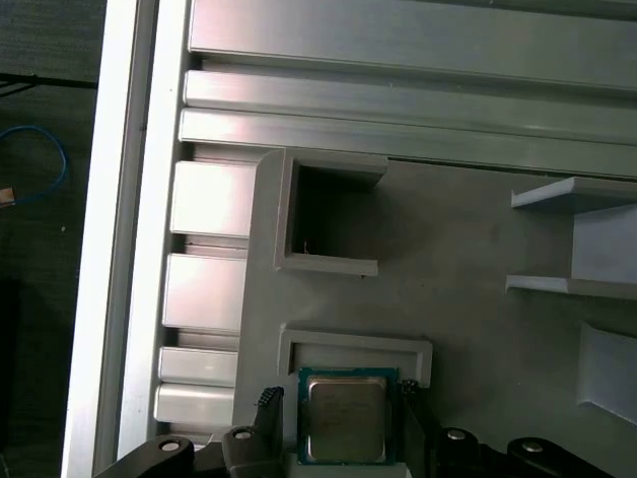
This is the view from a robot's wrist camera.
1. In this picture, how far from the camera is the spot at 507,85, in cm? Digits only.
17.8
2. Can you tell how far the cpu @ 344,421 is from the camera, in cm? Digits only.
14.9
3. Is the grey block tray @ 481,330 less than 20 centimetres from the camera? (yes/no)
Yes
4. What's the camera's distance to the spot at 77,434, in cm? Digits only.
16.7
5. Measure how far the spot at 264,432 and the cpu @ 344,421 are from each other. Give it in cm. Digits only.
5.2
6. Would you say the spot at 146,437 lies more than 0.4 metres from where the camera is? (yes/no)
No
